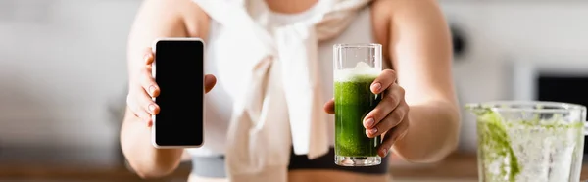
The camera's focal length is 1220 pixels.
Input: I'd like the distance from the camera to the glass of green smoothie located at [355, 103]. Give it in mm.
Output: 1589 mm
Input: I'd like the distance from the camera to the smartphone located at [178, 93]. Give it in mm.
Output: 1641 mm
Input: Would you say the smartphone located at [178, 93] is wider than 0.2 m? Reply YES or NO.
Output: NO
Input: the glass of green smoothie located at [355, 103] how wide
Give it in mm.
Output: 55 mm
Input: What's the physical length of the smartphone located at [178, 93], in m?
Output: 0.147 m
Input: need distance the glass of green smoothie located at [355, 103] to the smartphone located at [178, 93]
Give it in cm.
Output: 24.1 cm
